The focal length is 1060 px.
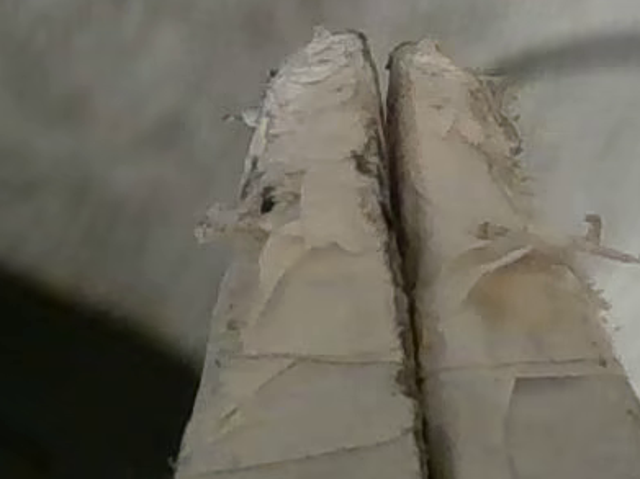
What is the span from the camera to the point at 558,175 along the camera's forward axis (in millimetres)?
519

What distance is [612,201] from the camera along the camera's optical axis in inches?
20.63

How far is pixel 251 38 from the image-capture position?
1.600ft

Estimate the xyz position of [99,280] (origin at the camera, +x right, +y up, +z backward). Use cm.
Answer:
(-11.6, -2.1, -55.5)

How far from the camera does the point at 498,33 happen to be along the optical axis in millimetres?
483

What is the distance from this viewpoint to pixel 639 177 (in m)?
0.516

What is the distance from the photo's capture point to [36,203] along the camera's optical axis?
53.4 cm

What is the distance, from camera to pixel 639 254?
53.9 cm

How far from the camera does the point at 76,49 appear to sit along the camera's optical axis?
49.3 centimetres

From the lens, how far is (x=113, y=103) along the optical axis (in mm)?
506
